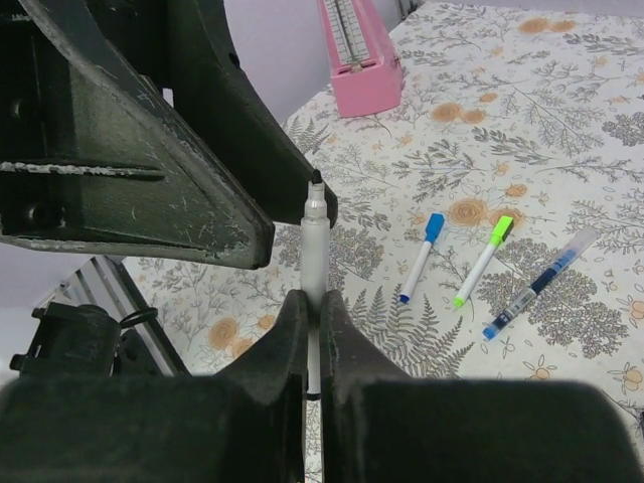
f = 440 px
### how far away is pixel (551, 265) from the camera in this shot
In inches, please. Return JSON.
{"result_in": 15.4}

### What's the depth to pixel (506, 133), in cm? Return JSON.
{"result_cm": 52.3}

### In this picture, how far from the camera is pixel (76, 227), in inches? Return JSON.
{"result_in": 5.4}

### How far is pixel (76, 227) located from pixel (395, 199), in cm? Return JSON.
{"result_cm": 42.4}

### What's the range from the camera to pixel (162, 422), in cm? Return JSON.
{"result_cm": 3.2}

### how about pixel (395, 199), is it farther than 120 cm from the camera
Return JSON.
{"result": false}

